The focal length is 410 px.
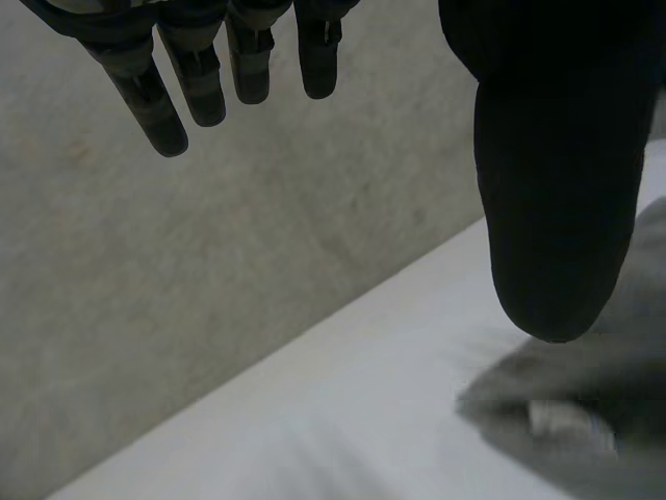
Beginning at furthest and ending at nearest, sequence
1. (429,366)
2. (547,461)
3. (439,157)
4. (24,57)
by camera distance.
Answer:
(439,157) → (24,57) → (429,366) → (547,461)

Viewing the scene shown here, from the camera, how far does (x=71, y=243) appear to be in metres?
0.57

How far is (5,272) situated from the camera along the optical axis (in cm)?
54.2

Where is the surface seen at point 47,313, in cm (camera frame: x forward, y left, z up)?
(56.1, 39.7, -8.2)

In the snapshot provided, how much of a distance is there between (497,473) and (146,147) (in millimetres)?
595

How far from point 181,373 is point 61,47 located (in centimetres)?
49.6

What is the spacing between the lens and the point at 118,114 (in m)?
0.59

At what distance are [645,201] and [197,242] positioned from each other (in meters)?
0.66

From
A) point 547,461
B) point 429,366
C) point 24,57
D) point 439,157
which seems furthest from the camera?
point 439,157

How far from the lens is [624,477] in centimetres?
23.1

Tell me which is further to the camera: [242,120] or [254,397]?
[242,120]

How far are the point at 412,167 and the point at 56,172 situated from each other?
1.893 ft

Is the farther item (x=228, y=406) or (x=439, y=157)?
(x=439, y=157)

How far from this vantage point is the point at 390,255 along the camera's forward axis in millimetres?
761

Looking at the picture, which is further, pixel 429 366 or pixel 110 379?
pixel 110 379

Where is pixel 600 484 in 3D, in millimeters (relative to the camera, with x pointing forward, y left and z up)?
(232, -153, -133)

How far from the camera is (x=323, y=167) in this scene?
70.7 centimetres

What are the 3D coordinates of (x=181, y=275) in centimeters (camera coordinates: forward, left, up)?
(62.5, 23.4, -3.4)

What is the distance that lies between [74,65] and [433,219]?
0.63 metres

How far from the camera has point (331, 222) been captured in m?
0.71

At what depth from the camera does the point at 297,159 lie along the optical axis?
69.0 cm

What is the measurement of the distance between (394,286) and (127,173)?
1.496 ft

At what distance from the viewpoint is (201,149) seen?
0.63 meters
